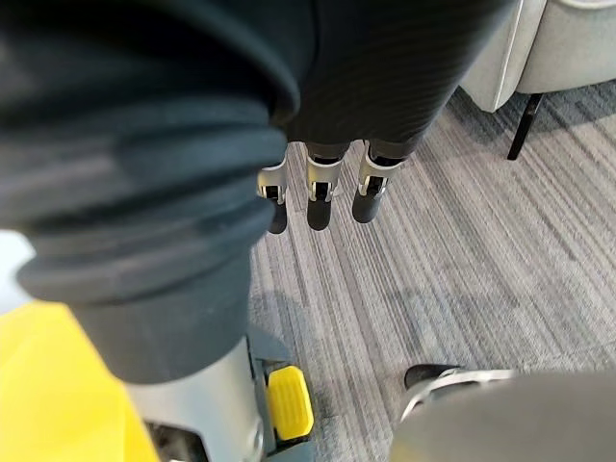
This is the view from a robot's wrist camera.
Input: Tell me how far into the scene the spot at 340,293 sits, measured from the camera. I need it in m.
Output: 0.63m
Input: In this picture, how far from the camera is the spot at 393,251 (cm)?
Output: 62cm
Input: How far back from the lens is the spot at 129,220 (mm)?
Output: 46mm
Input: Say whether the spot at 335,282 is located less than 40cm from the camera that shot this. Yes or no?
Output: no
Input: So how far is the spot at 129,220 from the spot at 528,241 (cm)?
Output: 68cm
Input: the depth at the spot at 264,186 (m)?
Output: 0.14m
